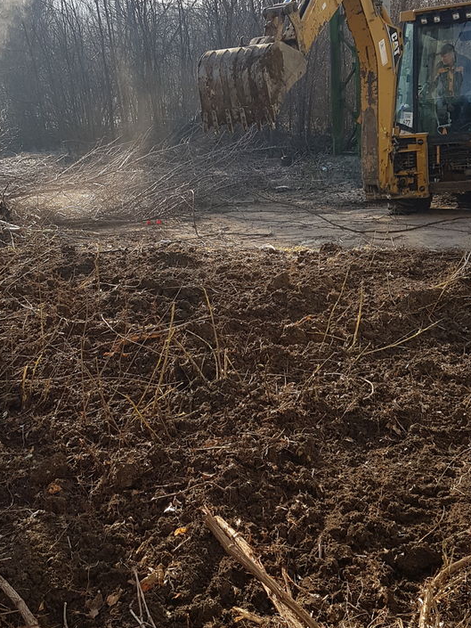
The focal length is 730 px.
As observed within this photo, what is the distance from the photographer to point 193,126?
47.7 ft

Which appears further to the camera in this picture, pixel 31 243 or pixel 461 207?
pixel 461 207

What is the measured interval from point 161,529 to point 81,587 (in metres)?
0.34

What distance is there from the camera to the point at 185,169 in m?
11.6

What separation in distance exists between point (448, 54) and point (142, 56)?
8.94 metres

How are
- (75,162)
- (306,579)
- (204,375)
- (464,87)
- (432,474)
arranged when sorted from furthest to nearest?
1. (75,162)
2. (464,87)
3. (204,375)
4. (432,474)
5. (306,579)

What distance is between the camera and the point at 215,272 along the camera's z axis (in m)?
5.16

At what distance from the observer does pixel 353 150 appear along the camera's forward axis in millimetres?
12554

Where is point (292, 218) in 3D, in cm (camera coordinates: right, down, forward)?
(68, -114, 865)

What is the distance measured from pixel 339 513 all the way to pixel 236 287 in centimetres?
242

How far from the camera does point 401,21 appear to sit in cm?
802

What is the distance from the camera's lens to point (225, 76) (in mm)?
6618

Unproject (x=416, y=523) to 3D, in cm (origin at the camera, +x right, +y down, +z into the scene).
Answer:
(63, 73, 257)

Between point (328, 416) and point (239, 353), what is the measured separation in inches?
31.0

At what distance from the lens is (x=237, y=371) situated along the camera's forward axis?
3.77 metres

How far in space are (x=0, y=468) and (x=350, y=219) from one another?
6.05 meters

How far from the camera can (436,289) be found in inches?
182

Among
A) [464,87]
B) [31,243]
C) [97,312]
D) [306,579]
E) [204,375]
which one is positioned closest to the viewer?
[306,579]

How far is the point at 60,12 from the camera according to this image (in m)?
16.3

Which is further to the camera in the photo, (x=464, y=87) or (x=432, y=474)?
(x=464, y=87)

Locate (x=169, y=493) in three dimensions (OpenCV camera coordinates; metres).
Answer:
(-0.24, 0.67, 2.83)

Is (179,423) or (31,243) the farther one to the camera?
(31,243)

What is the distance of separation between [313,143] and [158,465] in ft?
36.5
